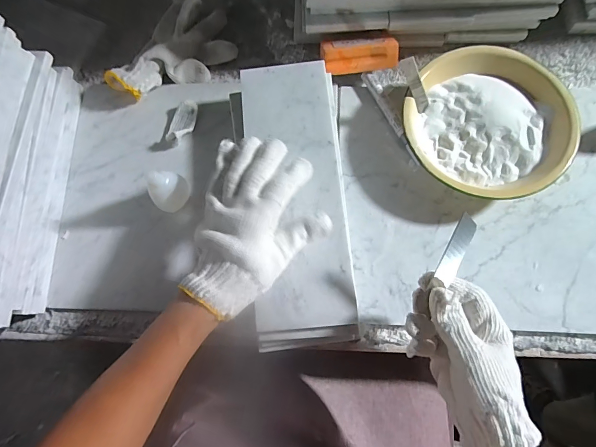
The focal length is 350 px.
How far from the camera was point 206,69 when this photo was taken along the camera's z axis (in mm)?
490

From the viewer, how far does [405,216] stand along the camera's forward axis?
16.63 inches

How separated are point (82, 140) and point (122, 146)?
62mm

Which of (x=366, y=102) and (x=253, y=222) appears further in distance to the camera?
(x=366, y=102)

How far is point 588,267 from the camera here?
0.393 m

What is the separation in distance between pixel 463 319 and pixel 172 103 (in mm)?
445

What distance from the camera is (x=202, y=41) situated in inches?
20.00

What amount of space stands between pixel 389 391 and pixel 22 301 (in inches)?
18.10

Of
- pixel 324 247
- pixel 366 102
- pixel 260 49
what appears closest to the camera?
pixel 324 247

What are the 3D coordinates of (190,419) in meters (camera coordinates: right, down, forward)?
(-0.135, 0.247, 0.442)

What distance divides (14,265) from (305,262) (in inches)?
12.60

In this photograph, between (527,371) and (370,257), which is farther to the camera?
(527,371)

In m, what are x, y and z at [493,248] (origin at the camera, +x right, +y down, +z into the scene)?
(0.225, 0.029, 0.403)

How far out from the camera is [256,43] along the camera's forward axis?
521mm

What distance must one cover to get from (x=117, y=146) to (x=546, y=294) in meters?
0.556

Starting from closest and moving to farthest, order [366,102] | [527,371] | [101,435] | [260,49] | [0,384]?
[101,435] → [366,102] → [260,49] → [527,371] → [0,384]

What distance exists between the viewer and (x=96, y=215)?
44.7 cm

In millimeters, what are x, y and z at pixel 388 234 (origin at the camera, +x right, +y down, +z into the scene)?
(106, 13, 414)

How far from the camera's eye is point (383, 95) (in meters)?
0.452

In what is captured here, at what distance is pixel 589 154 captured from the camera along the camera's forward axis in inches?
17.07

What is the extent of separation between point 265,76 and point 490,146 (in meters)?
0.281

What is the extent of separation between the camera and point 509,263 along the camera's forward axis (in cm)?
39.8

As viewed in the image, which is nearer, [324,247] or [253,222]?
[253,222]
